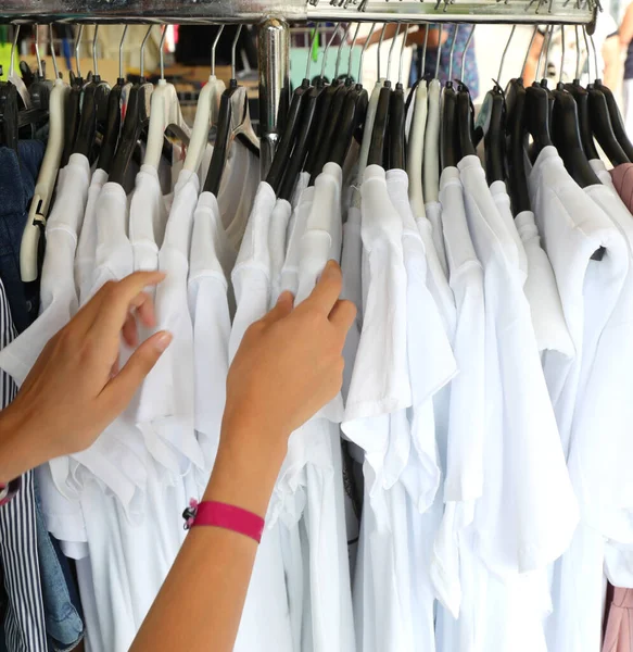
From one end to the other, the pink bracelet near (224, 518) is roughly 6.6 centimetres.
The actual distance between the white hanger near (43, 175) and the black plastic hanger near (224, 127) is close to 20.2 centimetres.
